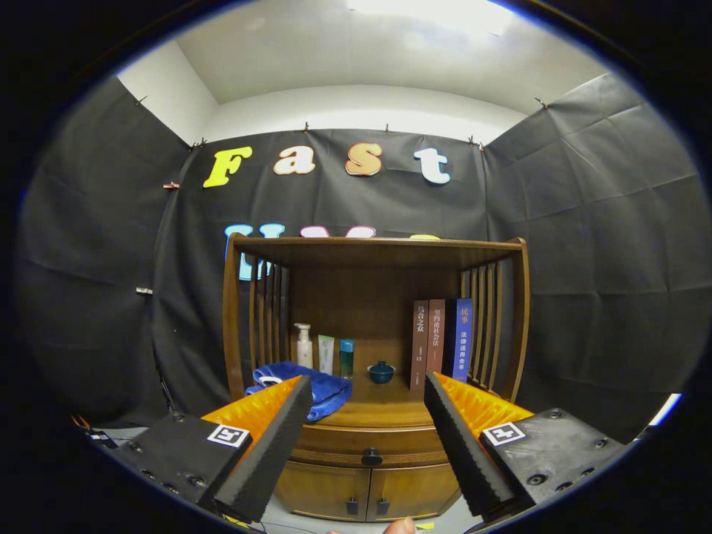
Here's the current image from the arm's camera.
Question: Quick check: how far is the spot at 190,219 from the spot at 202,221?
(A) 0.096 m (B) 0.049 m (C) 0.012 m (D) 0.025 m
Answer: A

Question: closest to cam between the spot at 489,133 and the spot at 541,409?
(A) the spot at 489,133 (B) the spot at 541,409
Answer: B

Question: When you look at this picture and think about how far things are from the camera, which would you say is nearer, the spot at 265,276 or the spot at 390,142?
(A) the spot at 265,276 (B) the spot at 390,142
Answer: A

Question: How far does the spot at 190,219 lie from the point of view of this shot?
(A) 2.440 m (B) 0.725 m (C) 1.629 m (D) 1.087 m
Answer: D

